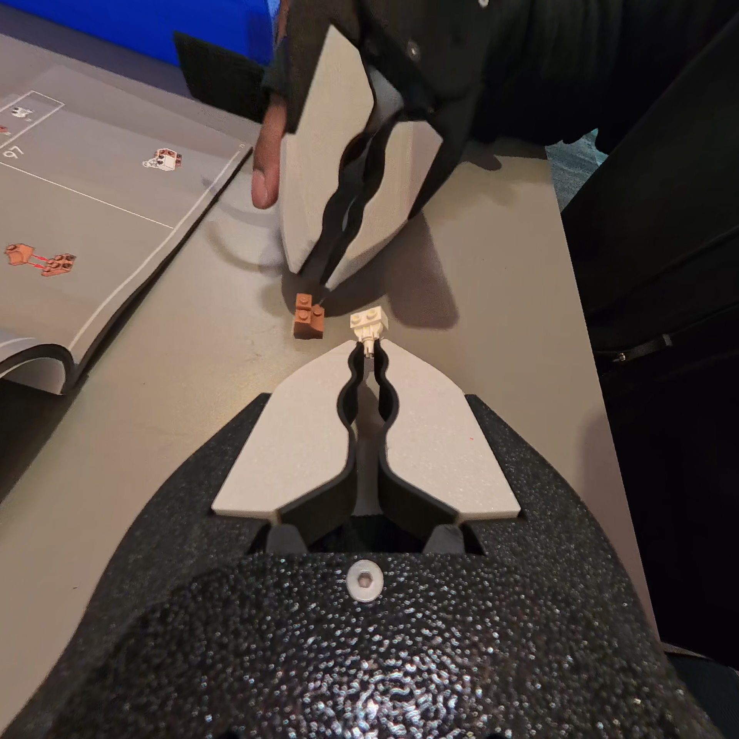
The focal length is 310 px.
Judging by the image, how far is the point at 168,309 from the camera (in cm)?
16.0

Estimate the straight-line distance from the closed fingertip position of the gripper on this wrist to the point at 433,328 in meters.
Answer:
0.07

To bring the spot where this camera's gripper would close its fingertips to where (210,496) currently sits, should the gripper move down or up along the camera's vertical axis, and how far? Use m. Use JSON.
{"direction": "down", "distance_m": 0.038}

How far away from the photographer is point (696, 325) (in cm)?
18.5

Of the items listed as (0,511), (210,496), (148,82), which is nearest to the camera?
(210,496)

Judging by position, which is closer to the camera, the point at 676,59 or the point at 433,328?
the point at 433,328

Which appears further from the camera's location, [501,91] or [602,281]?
[501,91]

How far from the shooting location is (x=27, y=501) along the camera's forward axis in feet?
0.38

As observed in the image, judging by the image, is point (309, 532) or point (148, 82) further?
point (148, 82)

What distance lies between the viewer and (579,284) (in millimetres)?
265

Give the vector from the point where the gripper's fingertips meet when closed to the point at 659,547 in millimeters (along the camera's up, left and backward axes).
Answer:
(-118, -176, -44)

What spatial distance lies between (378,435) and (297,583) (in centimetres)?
11.5

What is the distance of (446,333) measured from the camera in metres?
0.20

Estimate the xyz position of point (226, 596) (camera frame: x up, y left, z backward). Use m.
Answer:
(-0.034, 0.022, -0.047)

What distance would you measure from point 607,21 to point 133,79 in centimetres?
36.1

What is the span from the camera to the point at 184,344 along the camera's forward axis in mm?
155

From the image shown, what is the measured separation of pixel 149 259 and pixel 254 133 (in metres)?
0.14

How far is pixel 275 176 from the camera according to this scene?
0.481 feet

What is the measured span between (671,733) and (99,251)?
233mm

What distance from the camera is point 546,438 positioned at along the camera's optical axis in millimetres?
190

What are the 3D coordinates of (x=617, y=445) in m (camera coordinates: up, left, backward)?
(-0.052, -0.170, -0.213)

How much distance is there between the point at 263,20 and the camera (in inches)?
7.96

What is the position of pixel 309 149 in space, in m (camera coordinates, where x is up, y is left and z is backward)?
(0.093, 0.025, -0.131)

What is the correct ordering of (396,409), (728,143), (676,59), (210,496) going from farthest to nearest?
(676,59)
(728,143)
(396,409)
(210,496)

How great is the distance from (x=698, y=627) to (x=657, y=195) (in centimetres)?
27.0

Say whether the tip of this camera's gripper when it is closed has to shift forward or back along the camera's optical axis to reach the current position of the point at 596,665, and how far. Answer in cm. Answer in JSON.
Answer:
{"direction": "back", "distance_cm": 10.2}

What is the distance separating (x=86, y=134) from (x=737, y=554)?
16.95 inches
